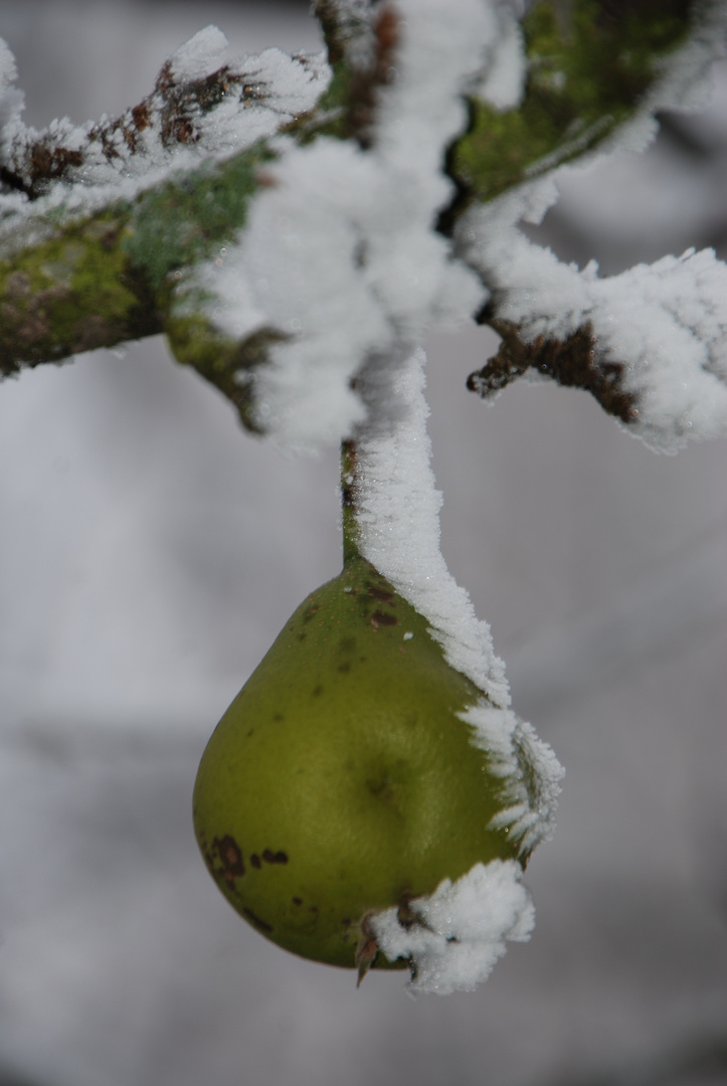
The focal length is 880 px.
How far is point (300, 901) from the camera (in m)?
0.13
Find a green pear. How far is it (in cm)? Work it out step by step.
Location: (345, 774)
Edges: (309, 957), (384, 579)
Span in the image = √((384 − 309)² + (957 − 579)²) = 385 px
Physical span ≈ 5.9 cm
Distance from the camera = focal length × physical span / span in the image = 880 × 5.9 / 385 = 13.5 cm
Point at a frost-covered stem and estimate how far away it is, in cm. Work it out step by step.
Location: (349, 502)
Edges: (347, 565), (348, 439)
Span in the image = √((348 − 347)² + (565 − 439)²) = 126 px
Physical span ≈ 2.1 cm
Distance from the camera = focal length × physical span / span in the image = 880 × 2.1 / 126 = 14.7 cm
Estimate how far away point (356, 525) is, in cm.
14.8
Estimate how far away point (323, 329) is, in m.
0.09
